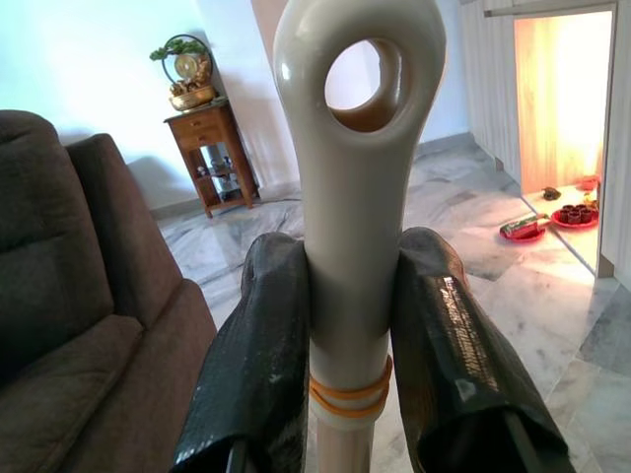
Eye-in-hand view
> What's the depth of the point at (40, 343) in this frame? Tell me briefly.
About 71.8 cm from the camera.
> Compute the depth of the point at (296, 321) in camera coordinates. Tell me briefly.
It's roughly 6.7 cm from the lens.
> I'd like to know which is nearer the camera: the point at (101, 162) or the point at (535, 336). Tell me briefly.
The point at (101, 162) is closer to the camera.
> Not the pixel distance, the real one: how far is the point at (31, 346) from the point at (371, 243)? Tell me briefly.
It comes to 85.1 cm.
